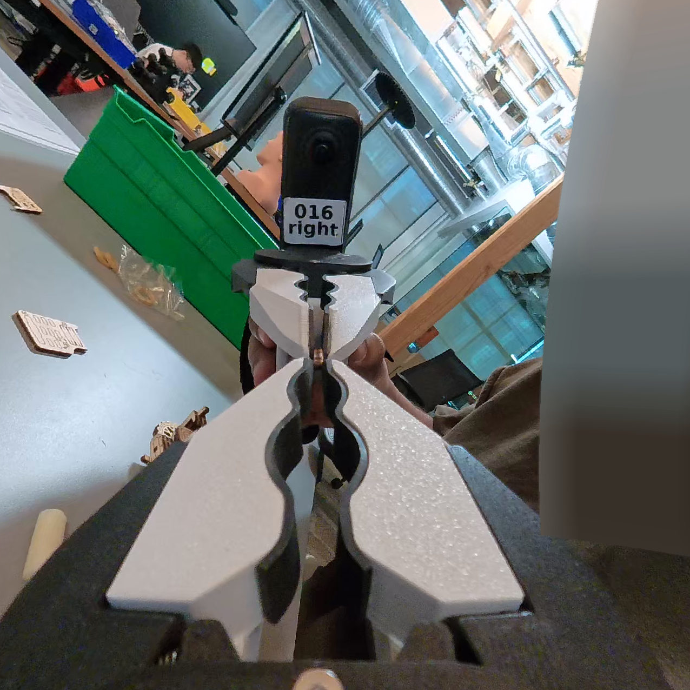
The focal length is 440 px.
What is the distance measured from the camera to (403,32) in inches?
188.25

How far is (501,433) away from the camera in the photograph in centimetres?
33.4

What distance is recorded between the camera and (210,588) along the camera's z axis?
2.36 inches

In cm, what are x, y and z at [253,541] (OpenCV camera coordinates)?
(-1.5, 3.3, 6.8)

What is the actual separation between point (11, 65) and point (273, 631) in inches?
29.73

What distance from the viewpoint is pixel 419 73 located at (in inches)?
195.94

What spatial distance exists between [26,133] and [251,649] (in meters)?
0.53

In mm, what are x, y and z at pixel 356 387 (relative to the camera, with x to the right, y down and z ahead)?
(3, 13, 114)

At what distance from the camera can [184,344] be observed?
0.39 m

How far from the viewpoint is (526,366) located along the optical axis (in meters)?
0.39

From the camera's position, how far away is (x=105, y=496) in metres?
0.19

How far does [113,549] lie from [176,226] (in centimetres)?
44.6

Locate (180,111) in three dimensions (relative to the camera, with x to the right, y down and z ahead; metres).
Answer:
(-1.369, -1.864, 3.831)

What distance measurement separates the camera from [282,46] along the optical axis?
1.19m

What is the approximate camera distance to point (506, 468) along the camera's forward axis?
0.960ft
